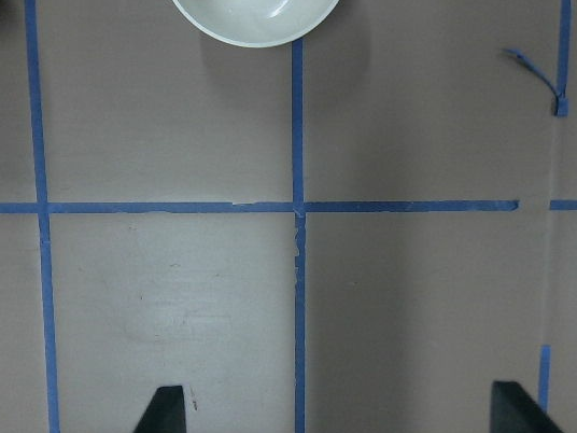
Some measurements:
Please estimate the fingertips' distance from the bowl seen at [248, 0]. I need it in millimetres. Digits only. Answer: 371
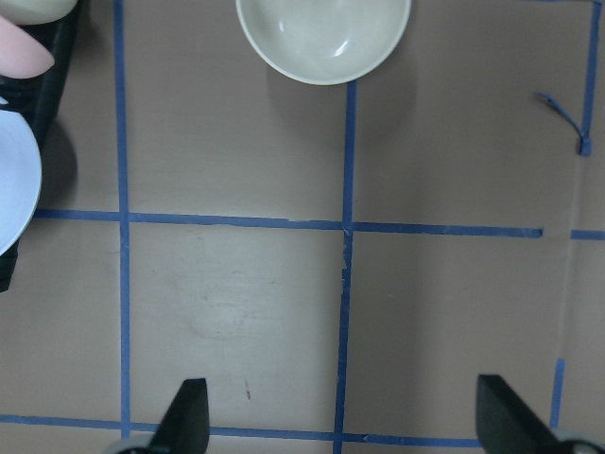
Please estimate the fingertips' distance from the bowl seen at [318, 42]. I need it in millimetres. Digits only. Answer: 364
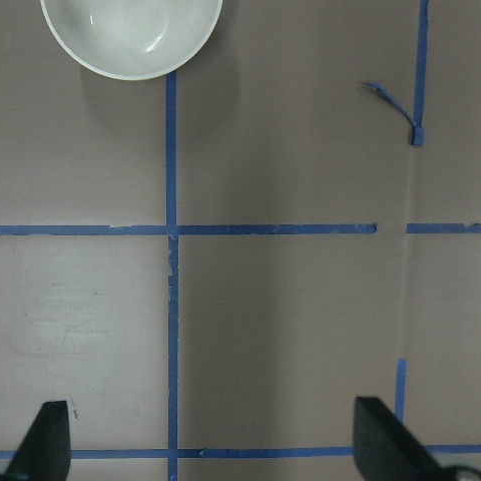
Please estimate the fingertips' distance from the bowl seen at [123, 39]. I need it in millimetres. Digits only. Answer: 371
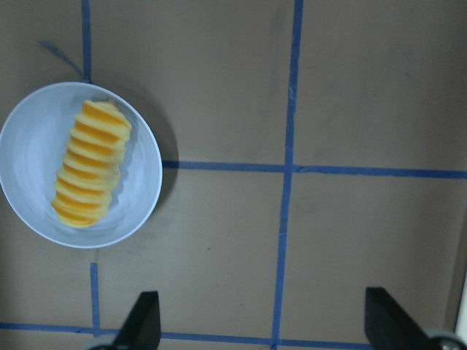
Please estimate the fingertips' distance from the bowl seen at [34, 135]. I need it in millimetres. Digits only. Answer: 379
